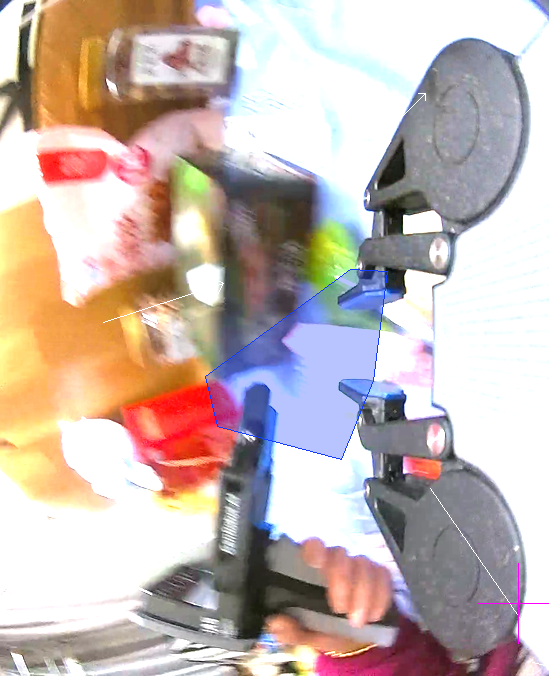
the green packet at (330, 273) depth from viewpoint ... 23.3 cm.
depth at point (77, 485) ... 58.4 cm.
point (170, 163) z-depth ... 29.2 cm.
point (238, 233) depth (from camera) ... 21.7 cm.
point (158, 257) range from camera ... 39.4 cm.
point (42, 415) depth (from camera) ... 45.6 cm.
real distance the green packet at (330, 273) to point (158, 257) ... 26.2 cm.
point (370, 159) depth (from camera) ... 16.2 cm.
